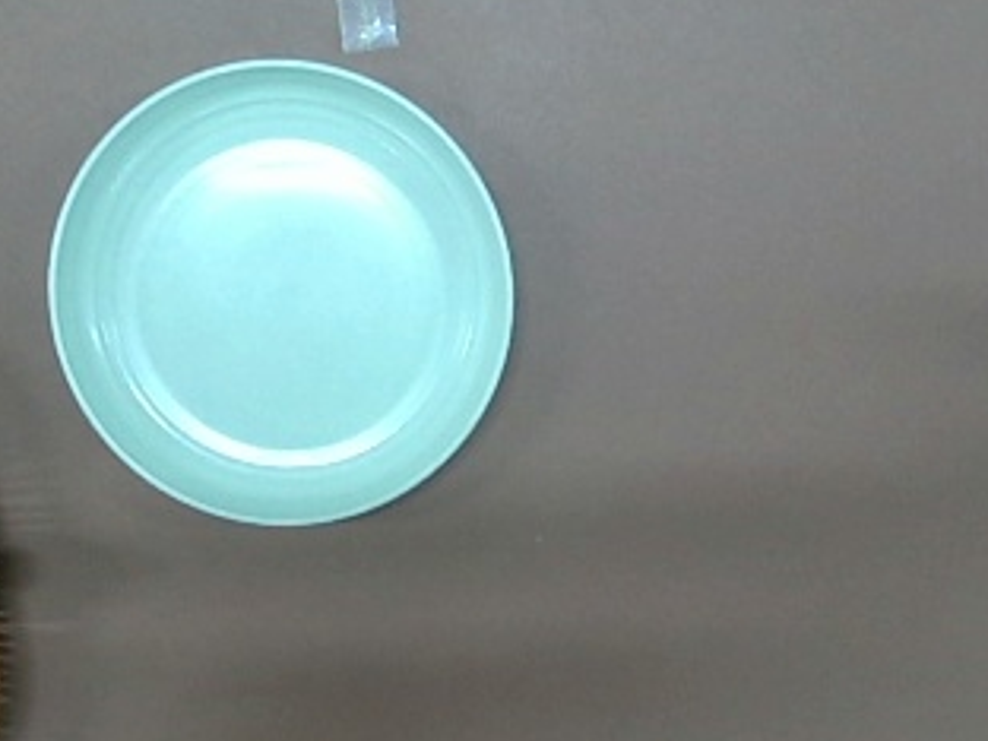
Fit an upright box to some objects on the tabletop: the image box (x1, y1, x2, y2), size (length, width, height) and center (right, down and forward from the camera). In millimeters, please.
turquoise plate: [51, 60, 513, 526]; [194, 192, 19]; [-91, -32, 535] mm

